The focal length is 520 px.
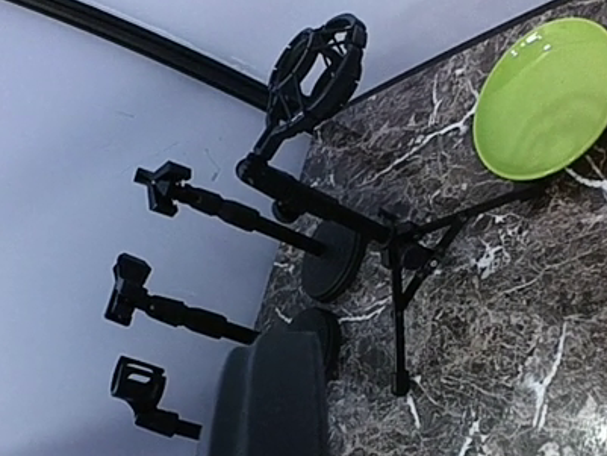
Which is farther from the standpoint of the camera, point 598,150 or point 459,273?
point 459,273

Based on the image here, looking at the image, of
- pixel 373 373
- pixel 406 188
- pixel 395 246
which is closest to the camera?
pixel 395 246

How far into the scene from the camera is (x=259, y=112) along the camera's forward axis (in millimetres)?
819

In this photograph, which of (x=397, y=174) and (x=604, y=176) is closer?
(x=604, y=176)

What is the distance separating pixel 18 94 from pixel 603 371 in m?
0.741

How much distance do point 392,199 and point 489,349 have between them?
225 mm

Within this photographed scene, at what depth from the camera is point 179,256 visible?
28.65 inches

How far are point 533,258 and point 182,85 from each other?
0.588 metres

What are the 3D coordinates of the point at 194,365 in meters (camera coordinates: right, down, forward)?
(-0.156, 0.198, 0.716)

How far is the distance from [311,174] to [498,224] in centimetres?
38.4

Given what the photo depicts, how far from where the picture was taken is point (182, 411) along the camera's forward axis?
699mm

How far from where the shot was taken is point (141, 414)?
457 millimetres

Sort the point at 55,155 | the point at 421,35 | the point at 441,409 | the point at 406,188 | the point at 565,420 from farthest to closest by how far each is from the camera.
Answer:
the point at 55,155 > the point at 421,35 > the point at 406,188 > the point at 441,409 > the point at 565,420

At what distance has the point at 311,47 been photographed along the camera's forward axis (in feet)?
1.060

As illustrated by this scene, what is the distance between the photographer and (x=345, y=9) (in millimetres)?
576

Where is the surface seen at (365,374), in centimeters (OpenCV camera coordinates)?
(5.9, 13.5, 46.7)

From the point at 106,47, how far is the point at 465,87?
51.7cm

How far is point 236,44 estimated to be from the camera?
71.0 centimetres

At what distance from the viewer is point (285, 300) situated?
66.5cm

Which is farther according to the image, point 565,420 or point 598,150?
point 598,150

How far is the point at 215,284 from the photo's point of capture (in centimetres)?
74.8

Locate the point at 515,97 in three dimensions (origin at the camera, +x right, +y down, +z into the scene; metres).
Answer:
(0.185, -0.114, 0.418)

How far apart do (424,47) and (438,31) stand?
0.039 m
